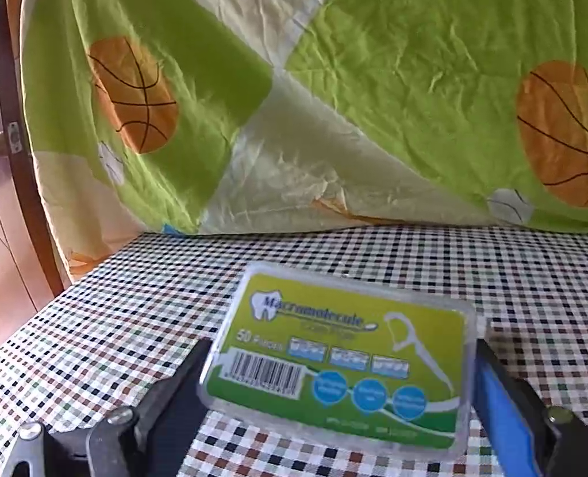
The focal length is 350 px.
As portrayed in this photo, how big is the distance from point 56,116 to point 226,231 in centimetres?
34.5

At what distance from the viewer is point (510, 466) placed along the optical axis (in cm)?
6.2

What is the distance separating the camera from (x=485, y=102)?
29.1cm

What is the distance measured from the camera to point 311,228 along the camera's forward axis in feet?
1.40

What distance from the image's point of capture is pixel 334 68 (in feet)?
1.07

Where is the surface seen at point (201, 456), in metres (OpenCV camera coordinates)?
(-0.058, 0.124, 0.171)

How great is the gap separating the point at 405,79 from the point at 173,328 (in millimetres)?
318

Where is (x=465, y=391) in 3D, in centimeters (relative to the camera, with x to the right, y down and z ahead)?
(4.7, 4.3, 8.3)

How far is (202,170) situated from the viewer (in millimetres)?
413

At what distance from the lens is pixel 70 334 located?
0.960 feet

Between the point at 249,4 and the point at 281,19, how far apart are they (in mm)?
41

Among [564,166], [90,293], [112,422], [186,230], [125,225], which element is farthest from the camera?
[125,225]

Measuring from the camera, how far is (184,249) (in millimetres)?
443

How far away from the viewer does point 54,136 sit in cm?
44.5

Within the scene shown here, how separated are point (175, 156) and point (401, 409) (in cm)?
39.9

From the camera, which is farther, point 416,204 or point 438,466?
point 416,204

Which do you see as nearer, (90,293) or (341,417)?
(341,417)
